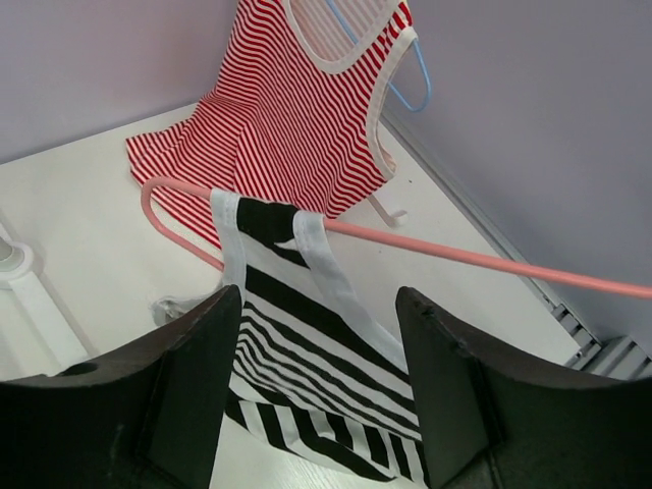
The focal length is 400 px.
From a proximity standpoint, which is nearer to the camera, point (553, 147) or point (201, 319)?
point (201, 319)

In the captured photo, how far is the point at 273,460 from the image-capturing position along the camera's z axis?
0.458m

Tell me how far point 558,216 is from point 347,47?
443mm

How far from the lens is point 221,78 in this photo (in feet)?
2.020

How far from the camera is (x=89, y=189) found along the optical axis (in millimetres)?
593

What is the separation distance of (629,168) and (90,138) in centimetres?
79.5

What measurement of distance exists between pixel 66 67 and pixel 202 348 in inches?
23.89

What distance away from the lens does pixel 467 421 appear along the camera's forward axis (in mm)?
84

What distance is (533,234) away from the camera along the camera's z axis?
685 millimetres

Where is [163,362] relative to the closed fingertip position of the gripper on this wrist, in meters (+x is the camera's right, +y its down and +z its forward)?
(-0.032, 0.004, -0.068)

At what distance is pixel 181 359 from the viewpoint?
9.1 centimetres

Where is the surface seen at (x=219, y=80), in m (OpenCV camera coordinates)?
(-0.169, -0.262, 0.619)

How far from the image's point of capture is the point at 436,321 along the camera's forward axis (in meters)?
0.109

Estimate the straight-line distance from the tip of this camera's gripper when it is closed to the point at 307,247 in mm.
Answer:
32

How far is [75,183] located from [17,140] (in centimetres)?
10.0

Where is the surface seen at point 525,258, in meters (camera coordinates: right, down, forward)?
(0.355, 0.018, 0.709)

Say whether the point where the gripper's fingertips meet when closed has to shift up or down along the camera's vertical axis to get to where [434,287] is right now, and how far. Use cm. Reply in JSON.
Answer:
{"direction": "down", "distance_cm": 4.2}

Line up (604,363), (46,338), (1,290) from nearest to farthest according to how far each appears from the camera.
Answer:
(46,338)
(1,290)
(604,363)

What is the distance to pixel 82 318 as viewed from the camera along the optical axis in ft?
1.657

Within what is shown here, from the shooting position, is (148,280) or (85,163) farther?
(85,163)

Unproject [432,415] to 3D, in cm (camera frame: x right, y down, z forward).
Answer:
(2.9, 4.7, 11.0)

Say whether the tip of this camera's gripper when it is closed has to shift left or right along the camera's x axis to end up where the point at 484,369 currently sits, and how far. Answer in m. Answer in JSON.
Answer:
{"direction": "right", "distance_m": 0.032}

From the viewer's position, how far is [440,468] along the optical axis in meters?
0.103

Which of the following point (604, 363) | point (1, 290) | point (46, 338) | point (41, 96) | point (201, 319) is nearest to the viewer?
point (201, 319)

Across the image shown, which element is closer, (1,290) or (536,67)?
(1,290)

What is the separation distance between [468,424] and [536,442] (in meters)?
0.026

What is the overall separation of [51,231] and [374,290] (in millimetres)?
468
